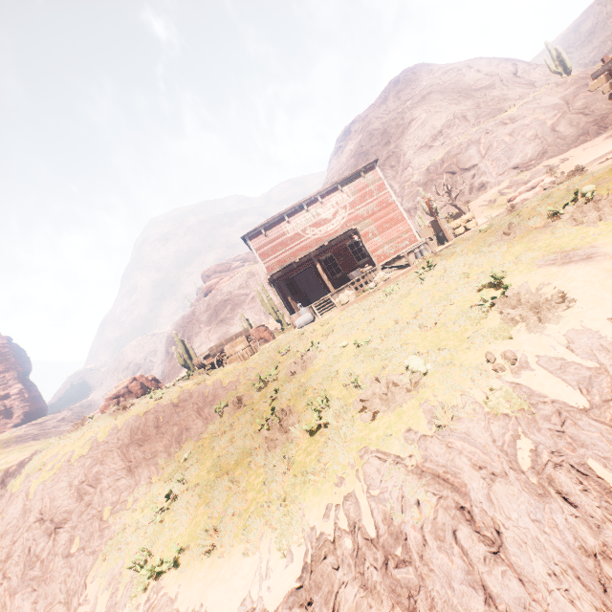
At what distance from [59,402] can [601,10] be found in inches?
5730

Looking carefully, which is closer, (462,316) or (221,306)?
(462,316)

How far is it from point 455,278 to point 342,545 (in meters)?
7.96

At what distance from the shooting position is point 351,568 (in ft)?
15.0

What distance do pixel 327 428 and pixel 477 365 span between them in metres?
3.47

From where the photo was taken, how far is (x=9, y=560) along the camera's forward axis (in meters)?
8.73

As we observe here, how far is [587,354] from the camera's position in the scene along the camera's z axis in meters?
5.02

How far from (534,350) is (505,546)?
3.23 metres

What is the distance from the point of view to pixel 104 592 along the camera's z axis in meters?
7.62

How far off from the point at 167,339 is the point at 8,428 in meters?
31.1

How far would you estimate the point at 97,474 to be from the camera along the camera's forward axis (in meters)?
10.9

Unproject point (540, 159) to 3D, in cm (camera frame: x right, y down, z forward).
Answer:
(2015, -1260, 2627)

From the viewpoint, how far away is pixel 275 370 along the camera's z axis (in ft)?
40.3

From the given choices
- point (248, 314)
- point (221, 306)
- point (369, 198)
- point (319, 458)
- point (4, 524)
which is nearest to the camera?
point (319, 458)

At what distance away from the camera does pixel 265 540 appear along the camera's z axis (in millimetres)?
5793

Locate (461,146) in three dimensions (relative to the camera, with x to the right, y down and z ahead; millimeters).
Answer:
(16409, -16813, 32312)

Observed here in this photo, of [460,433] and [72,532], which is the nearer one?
[460,433]

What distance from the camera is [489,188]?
29.3 metres

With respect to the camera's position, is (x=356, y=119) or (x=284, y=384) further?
(x=356, y=119)

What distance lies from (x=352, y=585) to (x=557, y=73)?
143 ft

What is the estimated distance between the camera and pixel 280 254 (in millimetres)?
20375

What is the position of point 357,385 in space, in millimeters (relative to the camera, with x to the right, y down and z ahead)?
(1332, 2078, 7965)

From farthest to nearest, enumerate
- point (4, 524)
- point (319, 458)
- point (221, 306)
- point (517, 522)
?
point (221, 306) → point (4, 524) → point (319, 458) → point (517, 522)
